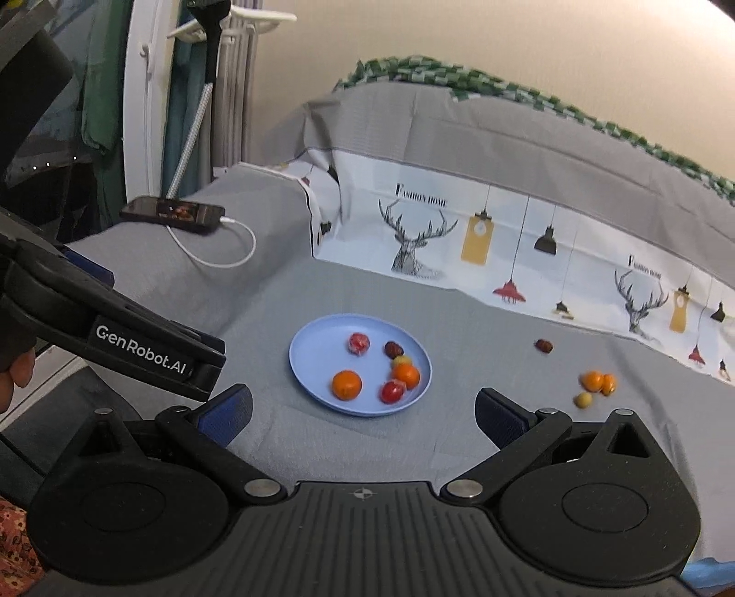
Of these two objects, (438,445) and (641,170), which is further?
(641,170)

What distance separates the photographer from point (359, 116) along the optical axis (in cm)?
76.0

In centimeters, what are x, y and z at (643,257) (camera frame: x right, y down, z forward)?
(69.4, -12.7, 64.7)

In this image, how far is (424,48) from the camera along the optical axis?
30.33 inches

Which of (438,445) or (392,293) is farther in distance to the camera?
(392,293)

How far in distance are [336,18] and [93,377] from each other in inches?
44.31

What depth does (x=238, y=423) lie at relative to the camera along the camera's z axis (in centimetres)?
12.2

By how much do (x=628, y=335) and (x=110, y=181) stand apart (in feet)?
6.449

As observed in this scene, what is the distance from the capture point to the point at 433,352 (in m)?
0.538

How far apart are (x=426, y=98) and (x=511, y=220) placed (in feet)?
1.195

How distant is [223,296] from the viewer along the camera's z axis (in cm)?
47.4

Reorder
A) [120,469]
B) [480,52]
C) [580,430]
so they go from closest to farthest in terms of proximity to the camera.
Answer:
[120,469]
[580,430]
[480,52]

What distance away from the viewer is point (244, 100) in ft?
3.204

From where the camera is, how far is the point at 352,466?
13.73 inches

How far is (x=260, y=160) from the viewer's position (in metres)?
0.903

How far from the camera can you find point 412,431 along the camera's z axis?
0.400 metres

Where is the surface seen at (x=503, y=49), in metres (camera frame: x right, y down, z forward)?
(0.383, -0.723, 0.702)

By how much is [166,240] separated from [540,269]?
757 millimetres

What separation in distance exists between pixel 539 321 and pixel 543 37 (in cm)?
80.4

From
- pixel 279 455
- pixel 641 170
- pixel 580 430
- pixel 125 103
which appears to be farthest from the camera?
pixel 125 103

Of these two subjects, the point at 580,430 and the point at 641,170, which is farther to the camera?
the point at 641,170

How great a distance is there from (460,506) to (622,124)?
1.101 metres

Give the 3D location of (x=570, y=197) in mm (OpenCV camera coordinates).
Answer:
(482, -263, 679)
